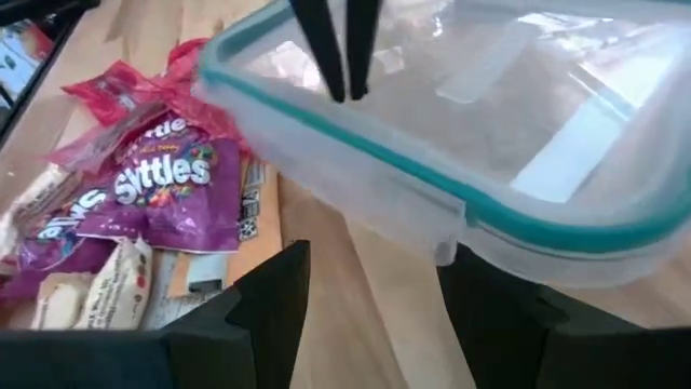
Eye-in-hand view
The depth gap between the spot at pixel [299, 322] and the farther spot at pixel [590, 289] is 3 centimeters.
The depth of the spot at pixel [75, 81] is 32 centimeters.
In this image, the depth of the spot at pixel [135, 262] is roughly 15 centimeters.
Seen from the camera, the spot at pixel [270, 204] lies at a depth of 17 centimeters.
